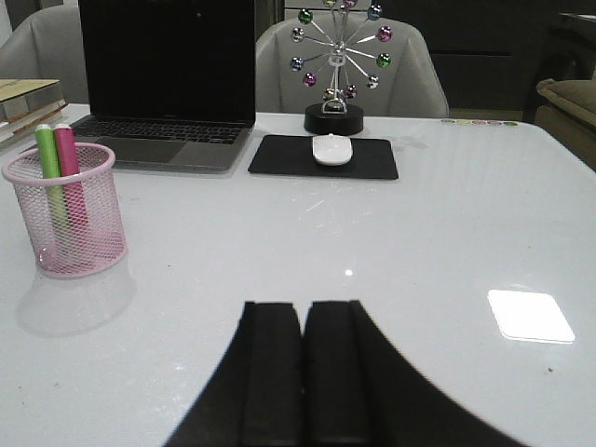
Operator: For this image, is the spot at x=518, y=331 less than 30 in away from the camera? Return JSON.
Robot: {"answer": true}
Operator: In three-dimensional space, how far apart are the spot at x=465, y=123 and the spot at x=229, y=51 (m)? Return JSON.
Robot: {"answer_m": 0.442}
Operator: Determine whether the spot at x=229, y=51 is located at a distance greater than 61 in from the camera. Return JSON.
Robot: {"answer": false}
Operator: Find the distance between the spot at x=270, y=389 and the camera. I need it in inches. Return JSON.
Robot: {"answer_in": 3.1}
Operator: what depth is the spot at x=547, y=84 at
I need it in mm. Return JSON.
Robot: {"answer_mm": 1576}
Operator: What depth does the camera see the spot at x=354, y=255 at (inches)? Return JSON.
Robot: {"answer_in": 18.0}
